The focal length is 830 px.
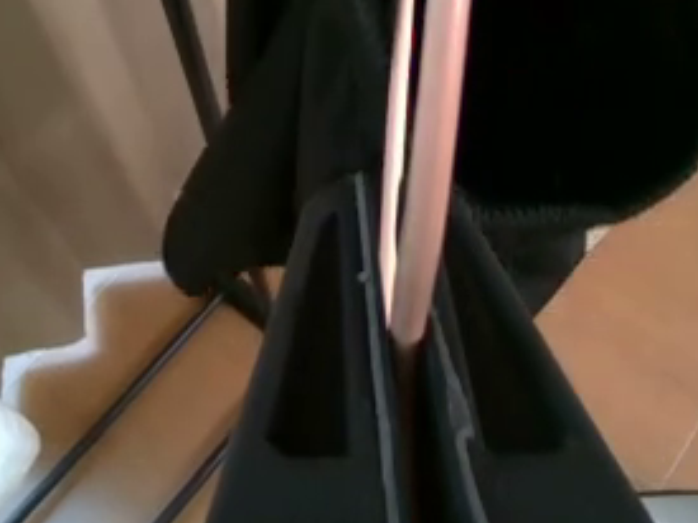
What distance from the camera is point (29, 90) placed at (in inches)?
35.66

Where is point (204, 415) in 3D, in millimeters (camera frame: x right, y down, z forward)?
(-207, 221, 1188)

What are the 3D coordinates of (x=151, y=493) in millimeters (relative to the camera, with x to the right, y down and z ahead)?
(-273, 321, 1139)

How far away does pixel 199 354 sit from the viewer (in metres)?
1.234

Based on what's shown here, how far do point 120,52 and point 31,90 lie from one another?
15.3 centimetres

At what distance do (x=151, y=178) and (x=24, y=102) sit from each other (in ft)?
0.937

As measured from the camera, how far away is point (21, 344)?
3.758 feet

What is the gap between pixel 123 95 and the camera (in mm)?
1051

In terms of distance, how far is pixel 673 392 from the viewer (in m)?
1.182

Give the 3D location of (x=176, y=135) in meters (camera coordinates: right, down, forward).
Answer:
(-0.255, -0.187, 1.218)

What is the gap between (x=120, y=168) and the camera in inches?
42.89

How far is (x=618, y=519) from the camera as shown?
8.3 centimetres

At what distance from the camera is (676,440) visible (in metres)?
1.149

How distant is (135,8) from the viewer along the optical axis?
98.1cm
